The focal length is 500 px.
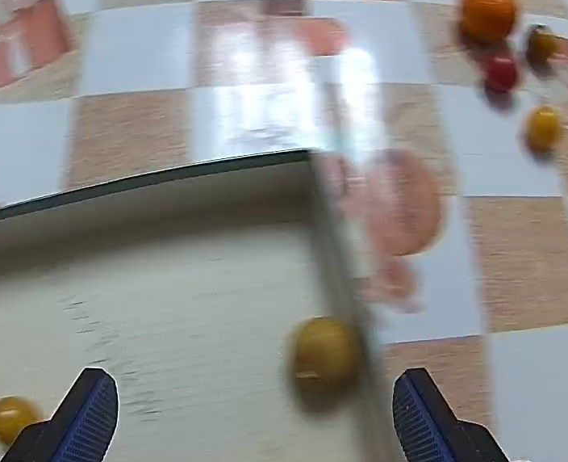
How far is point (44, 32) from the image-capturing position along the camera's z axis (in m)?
0.255

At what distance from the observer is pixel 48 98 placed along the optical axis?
238mm

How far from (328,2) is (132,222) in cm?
17.3

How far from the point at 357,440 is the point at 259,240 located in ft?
0.302

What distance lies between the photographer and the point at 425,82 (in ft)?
0.823

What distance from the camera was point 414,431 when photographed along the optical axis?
9.9 cm

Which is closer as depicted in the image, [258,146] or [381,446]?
[381,446]

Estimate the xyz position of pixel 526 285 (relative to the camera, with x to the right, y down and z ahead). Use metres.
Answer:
(0.113, 0.024, 0.211)

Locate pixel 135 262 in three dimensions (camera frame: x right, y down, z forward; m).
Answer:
(-0.062, 0.013, 0.202)

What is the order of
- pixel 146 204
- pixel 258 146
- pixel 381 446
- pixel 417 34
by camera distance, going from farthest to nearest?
pixel 417 34 > pixel 258 146 > pixel 146 204 > pixel 381 446

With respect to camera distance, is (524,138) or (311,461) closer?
(311,461)

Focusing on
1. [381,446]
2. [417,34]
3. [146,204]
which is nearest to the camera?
[381,446]

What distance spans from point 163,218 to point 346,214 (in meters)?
0.080

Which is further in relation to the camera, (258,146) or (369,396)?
(258,146)

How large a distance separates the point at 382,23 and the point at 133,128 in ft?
0.498

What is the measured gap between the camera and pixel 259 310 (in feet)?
0.653

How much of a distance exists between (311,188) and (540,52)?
171mm

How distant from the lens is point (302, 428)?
7.20 inches

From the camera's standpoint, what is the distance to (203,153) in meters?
0.230

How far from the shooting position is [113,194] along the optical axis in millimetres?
186

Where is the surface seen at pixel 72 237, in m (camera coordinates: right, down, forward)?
(-0.092, 0.003, 0.203)

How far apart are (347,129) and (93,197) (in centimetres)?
12.3

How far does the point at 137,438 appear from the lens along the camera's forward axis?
17.6 centimetres
